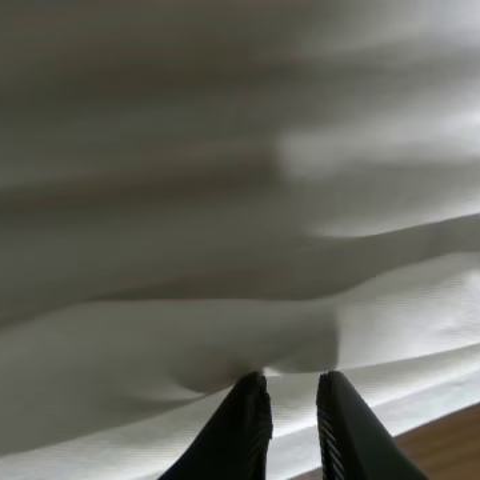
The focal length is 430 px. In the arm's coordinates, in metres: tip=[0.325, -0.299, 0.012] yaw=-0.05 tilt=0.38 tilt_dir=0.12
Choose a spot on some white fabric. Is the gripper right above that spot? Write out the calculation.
White fabric: pixel (203, 192)
Where the gripper would land: (270, 358)
Gap right in the image ~ -0.013 m
Gap up in the image ~ 0.042 m
Image right, in the arm's axes = (cos(yaw), sin(yaw)) = (cos(-0.05), sin(-0.05)) = (0.999, -0.050)
Image up, in the arm's axes = (-sin(yaw), cos(yaw)) = (0.050, 0.999)
Move = gap right * image right + gap up * image up = -0.013 * (0.999, -0.050) + 0.042 * (0.050, 0.999) = (-0.011, 0.043) m
Target = tip + move = (0.325, -0.299) + (-0.011, 0.043) = (0.314, -0.256) m
Distance to move = sqrt((-0.011)**2 + 0.043**2) = 0.044 m
Lined up (within 0.02 m)? 0.044 >= 0.02, so no
